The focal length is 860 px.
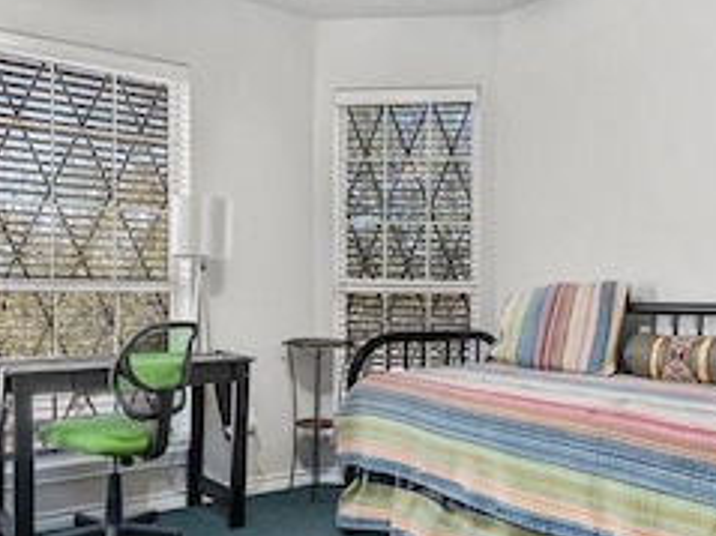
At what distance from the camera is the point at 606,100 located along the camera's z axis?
12.7 feet

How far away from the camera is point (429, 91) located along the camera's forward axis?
437cm

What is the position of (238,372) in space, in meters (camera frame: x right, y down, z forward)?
(-0.52, 0.45, 3.66)

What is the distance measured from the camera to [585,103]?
13.0 feet

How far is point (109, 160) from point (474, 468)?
6.87 feet

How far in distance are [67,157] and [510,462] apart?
7.41 ft

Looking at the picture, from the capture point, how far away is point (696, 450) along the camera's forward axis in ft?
7.24

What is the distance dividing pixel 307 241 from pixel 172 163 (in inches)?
31.2

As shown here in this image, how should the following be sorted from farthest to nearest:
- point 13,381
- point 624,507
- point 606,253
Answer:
point 606,253 → point 13,381 → point 624,507

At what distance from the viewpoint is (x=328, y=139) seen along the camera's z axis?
174 inches

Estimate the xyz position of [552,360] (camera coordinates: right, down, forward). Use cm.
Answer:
(82, 39, 359)

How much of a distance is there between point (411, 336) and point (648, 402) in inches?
50.8

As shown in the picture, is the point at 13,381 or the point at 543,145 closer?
the point at 13,381

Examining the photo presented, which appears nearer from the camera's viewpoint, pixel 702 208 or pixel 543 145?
pixel 702 208

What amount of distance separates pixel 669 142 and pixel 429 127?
1.24 meters

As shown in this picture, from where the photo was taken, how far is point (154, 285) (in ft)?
12.8

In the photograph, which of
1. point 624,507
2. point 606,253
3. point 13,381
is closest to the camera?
point 624,507

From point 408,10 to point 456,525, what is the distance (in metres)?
2.56

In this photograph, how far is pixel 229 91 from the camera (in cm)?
412

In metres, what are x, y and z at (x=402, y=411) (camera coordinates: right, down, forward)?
(0.17, 0.55, 3.24)

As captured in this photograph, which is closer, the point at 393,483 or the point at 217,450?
the point at 393,483

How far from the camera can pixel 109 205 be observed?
3792 millimetres

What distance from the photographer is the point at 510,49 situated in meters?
4.31
